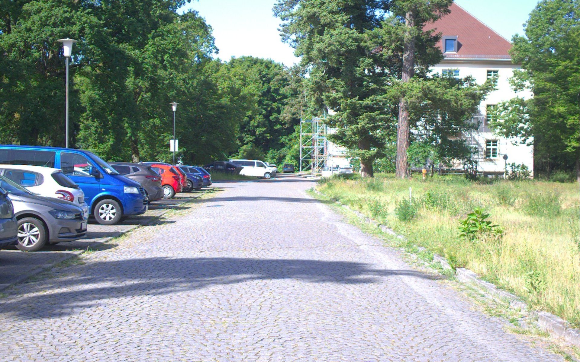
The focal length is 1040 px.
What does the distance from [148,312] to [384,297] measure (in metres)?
2.92

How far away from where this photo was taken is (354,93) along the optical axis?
67191 millimetres

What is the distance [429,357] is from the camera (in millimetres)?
8168

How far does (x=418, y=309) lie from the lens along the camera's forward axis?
10.9 m

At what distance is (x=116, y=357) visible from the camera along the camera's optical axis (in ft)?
26.5

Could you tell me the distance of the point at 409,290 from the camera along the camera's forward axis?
12582mm

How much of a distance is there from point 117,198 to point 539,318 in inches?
677

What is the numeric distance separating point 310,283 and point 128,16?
66085 millimetres

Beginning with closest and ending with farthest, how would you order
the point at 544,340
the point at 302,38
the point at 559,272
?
1. the point at 544,340
2. the point at 559,272
3. the point at 302,38

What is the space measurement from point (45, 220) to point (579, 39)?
205 ft

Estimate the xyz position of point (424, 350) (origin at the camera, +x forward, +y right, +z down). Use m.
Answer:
(8.56, 1.13, 1.42)

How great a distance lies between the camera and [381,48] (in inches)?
2599

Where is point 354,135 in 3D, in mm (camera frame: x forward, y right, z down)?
(67815, 4327, -2712)

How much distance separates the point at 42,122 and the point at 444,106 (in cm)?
2785

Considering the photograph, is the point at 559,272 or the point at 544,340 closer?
the point at 544,340

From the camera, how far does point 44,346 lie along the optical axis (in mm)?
8510

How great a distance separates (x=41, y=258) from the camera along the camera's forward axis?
16844 millimetres

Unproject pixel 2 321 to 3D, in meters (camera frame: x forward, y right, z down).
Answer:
(10.23, -2.82, 1.42)

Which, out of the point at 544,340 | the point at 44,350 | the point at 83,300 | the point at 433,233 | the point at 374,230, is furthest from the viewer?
the point at 374,230

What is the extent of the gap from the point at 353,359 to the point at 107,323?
2.71 m

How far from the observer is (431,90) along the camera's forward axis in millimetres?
60906

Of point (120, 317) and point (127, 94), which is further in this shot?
point (127, 94)
